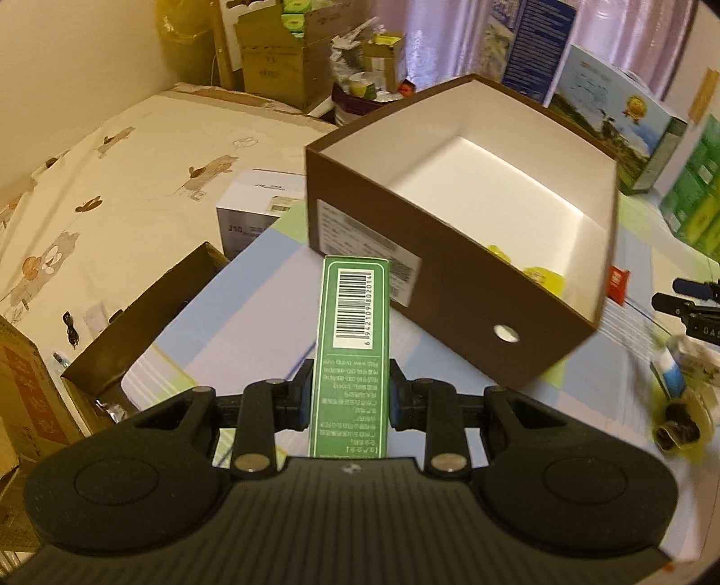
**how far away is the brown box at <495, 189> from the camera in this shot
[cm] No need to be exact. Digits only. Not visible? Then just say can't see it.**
42

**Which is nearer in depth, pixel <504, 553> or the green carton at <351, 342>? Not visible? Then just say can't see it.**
pixel <504, 553>

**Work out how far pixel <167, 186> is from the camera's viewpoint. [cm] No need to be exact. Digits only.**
80

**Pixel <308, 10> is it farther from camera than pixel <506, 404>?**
Yes

